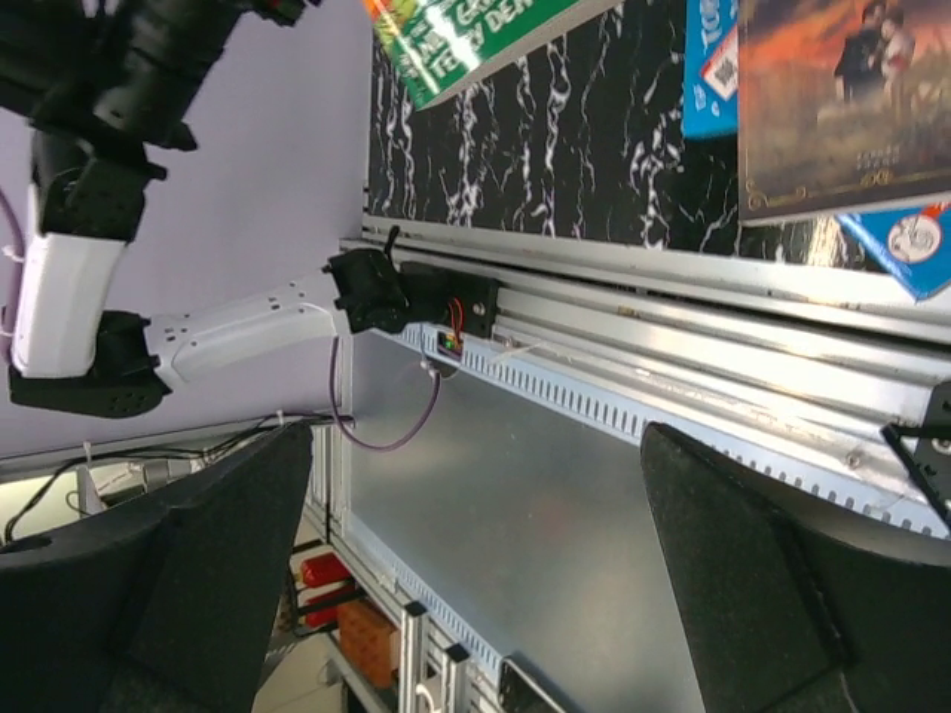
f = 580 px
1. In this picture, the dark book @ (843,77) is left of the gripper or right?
The answer is right.
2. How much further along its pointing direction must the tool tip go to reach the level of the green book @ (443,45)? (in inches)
Approximately 9.6 inches.
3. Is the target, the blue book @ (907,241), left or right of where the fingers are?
Pretty sure it's right.
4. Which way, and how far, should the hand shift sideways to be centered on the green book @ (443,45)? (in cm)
Probably 1.7 centimeters left.
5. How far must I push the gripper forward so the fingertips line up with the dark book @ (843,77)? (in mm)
It's 214 millimeters.
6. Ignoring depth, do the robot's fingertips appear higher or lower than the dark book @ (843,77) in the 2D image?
In the 2D image, the robot's fingertips appear lower than the dark book @ (843,77).
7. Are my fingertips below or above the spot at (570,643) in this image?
The fingertips appear above the spot at (570,643) in the image.
